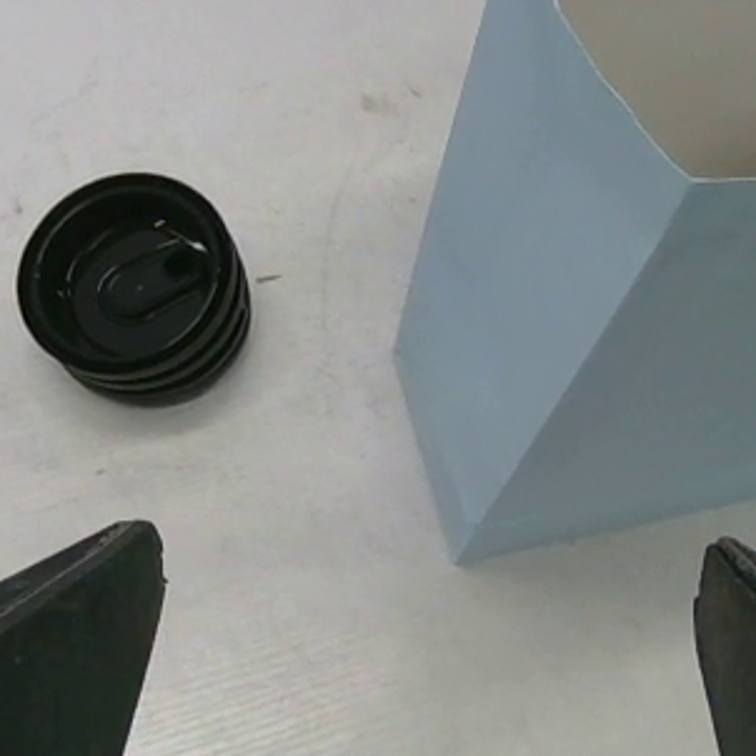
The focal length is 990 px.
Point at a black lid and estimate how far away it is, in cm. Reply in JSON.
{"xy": [131, 276], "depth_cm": 41.5}
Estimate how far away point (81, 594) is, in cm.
12.0
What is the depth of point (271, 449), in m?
0.441
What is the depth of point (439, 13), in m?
0.574
